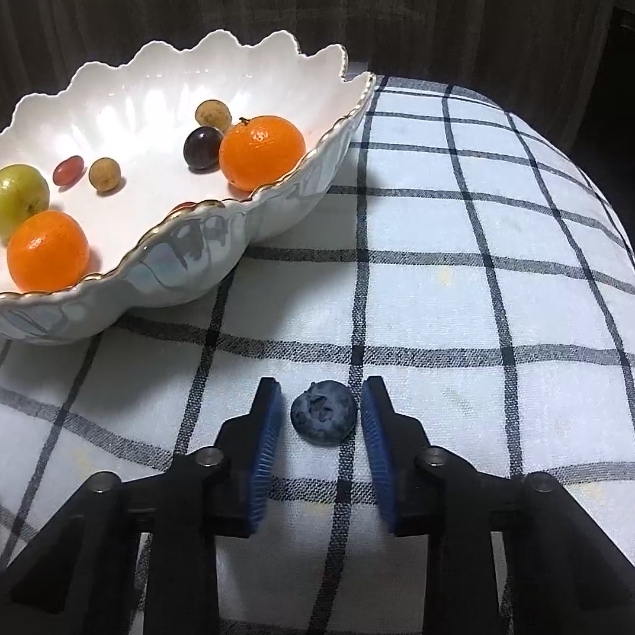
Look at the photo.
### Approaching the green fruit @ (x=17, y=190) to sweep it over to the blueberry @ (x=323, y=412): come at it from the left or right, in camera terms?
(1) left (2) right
(1) left

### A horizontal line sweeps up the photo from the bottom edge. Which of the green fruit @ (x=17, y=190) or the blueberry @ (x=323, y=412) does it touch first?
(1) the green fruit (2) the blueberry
(2) the blueberry

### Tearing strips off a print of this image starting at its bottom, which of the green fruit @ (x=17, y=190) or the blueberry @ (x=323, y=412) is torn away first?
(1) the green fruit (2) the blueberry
(2) the blueberry

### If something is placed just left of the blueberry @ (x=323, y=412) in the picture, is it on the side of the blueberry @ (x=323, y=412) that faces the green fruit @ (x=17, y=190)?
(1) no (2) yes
(2) yes

